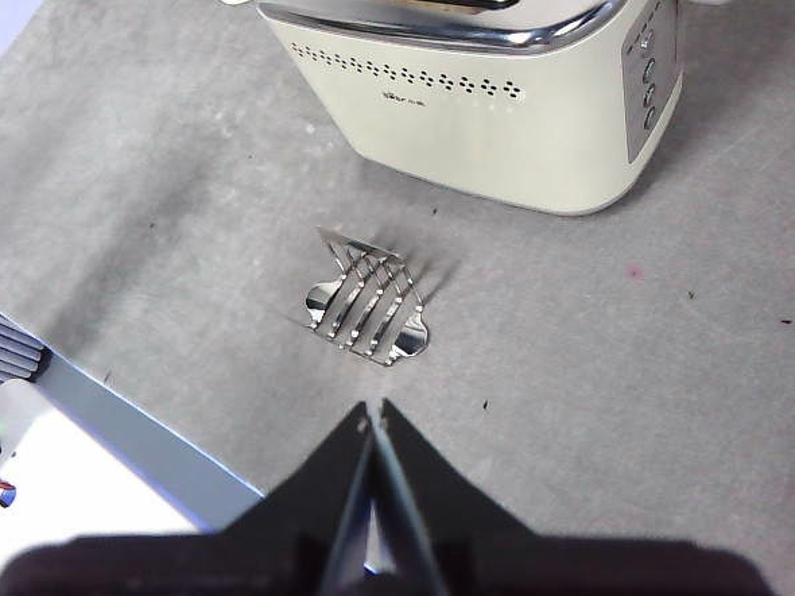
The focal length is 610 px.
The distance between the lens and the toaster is 13 inches.
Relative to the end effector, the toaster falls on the right.
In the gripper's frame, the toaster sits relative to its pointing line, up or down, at 2 inches up.
